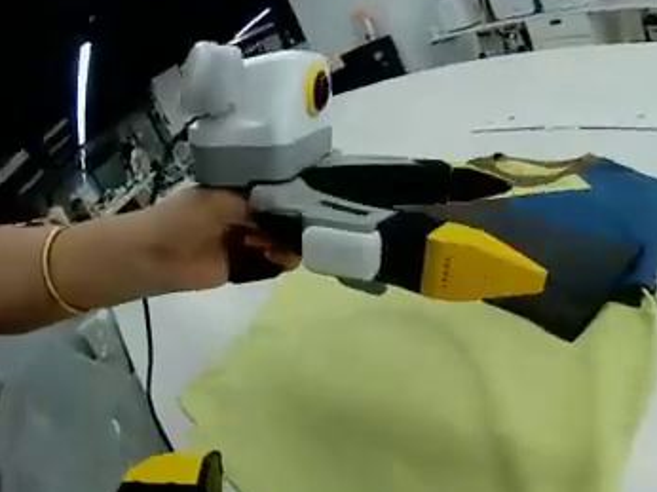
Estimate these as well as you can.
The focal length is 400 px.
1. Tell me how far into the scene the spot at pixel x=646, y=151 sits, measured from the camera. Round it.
The spot at pixel x=646, y=151 sits about 32 centimeters away.
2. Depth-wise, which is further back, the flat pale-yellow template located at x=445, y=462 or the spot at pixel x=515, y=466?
The flat pale-yellow template located at x=445, y=462.
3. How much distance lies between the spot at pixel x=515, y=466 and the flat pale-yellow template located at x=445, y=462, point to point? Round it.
It comes to 4 centimeters.
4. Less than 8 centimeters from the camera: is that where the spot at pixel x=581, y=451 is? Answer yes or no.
no
